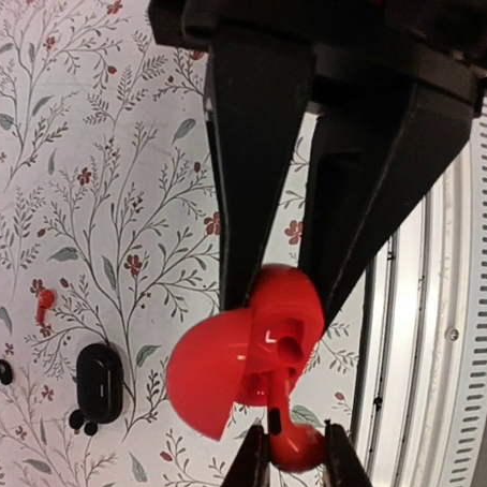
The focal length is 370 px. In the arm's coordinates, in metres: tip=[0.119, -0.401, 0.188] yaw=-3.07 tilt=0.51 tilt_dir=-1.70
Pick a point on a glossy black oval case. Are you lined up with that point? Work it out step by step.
Glossy black oval case: pixel (100, 367)
Spot straight below the gripper: (268, 332)
Offset right in the picture ≈ -0.132 m
Offset up in the picture ≈ -0.029 m
Picture right, in the arm's axes = (cos(yaw), sin(yaw)) = (cos(-3.07), sin(-3.07)) = (-0.997, -0.072)
Picture up, in the arm's axes = (-sin(yaw), cos(yaw)) = (0.072, -0.997)
Move = offset right × picture right + offset up × picture up = -0.132 × (-0.997, -0.072) + (-0.029) × (0.072, -0.997) = (0.130, 0.038) m
Target = tip + move = (0.119, -0.401) + (0.130, 0.038) = (0.249, -0.363) m
Distance to move = √(0.130² + 0.038²) = 0.135 m
Lined up (within 0.02 m)? 0.135 ≥ 0.02, so no
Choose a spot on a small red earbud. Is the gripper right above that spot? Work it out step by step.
Small red earbud: pixel (47, 295)
Spot straight below the gripper: (268, 332)
Offset right in the picture ≈ -0.186 m
Offset up in the picture ≈ 0.024 m
Picture right, in the arm's axes = (cos(yaw), sin(yaw)) = (cos(-3.07), sin(-3.07)) = (-0.997, -0.072)
Picture up, in the arm's axes = (-sin(yaw), cos(yaw)) = (0.072, -0.997)
Move = offset right × picture right + offset up × picture up = -0.186 × (-0.997, -0.072) + 0.024 × (0.072, -0.997) = (0.187, -0.011) m
Target = tip + move = (0.119, -0.401) + (0.187, -0.011) = (0.306, -0.412) m
Distance to move = √(0.187² + (-0.011)²) = 0.187 m
Lined up (within 0.02 m)? 0.187 ≥ 0.02, so no
